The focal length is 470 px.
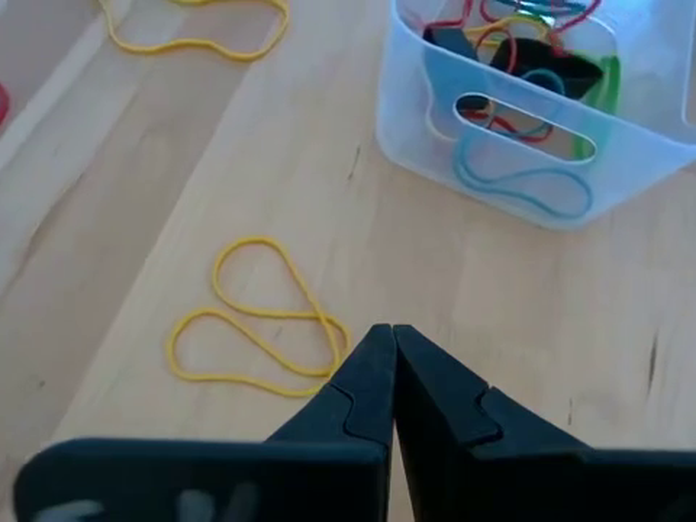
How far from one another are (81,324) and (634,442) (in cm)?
24.2

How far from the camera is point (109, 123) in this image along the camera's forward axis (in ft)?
0.768

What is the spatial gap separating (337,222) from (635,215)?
163 mm

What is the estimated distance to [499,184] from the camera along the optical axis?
23.1cm

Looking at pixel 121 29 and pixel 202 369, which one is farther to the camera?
pixel 121 29

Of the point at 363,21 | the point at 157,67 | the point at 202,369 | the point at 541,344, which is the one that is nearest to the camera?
the point at 202,369

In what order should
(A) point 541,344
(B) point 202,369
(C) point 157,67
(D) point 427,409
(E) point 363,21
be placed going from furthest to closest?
(E) point 363,21 > (C) point 157,67 > (A) point 541,344 > (B) point 202,369 > (D) point 427,409

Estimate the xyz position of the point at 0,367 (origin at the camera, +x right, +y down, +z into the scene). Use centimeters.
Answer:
(-13.9, 4.2, 18.1)

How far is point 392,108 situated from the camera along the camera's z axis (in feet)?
0.701

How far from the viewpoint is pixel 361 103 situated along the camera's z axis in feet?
0.861

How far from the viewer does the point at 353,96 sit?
0.264 m

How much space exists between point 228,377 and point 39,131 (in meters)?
0.157

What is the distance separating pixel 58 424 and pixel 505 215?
0.731 feet

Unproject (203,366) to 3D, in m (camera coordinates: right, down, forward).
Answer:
(-0.060, 0.044, 0.193)

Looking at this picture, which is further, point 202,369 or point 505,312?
point 505,312

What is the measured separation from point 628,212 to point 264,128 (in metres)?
0.201

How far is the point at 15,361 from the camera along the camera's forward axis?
183 millimetres

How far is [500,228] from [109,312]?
189 mm

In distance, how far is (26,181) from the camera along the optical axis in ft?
0.706

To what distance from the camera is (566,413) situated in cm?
20.6

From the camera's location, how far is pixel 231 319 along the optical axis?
0.202 m

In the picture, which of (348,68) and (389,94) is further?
(348,68)

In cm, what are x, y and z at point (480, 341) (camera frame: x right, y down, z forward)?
(6.0, 3.7, 21.5)
